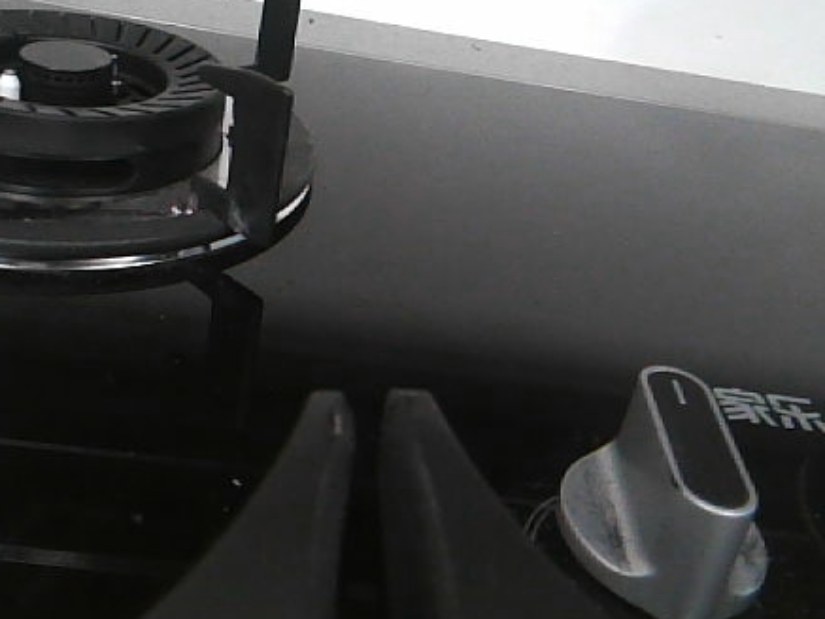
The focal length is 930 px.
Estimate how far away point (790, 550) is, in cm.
21.1
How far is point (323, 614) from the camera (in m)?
0.069
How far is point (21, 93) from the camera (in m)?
0.311
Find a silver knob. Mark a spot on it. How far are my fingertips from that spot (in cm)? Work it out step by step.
Where the fingertips would meet: pixel (369, 459), depth ≈ 11.6 cm
Silver knob: pixel (659, 504), depth ≈ 17.4 cm
Ahead = object depth - fingertip depth = 17.4 - 11.6 = 5.8 cm
Right of the fingertips ≈ 5.4 cm
Down from the fingertips ≈ 2.5 cm
Distance = √(ahead² + right² + down²) = √(5.8² + 5.4² + 2.5²) = 8.3 cm
